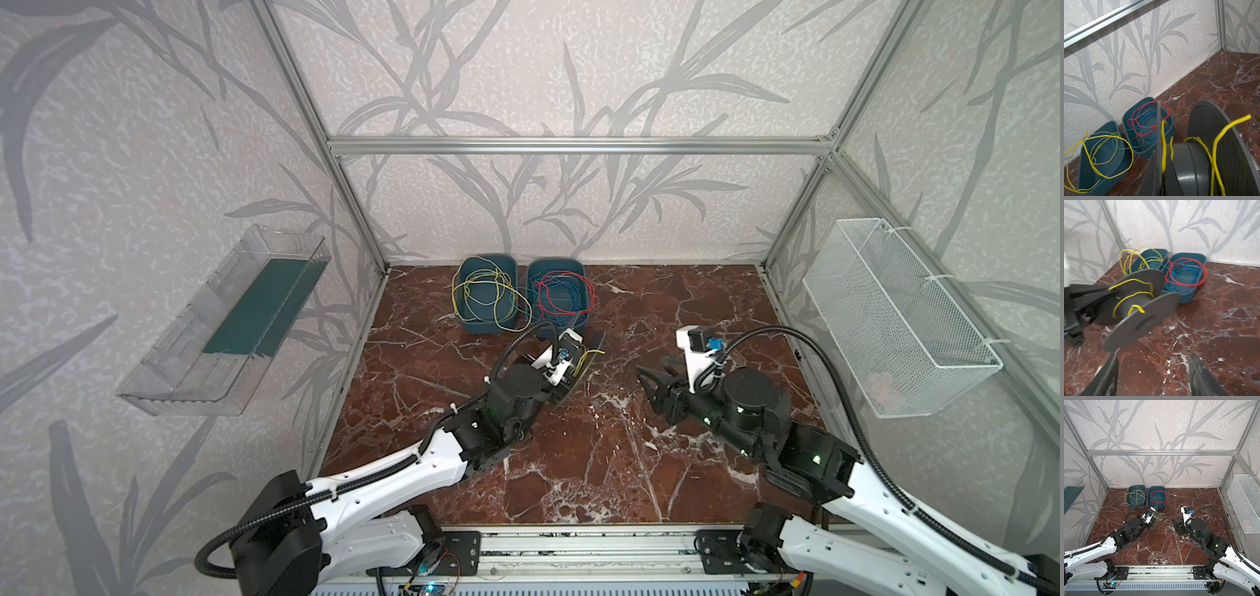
Quick check: fingertips to the hub located at (1129, 304), along the approach axis, how far?
(A) 6.2 inches
(B) 4.3 inches
A
Side offset from my fingertips to the hub located at (1129, 304)?
(A) left 1.7 inches
(B) right 1.7 inches
A
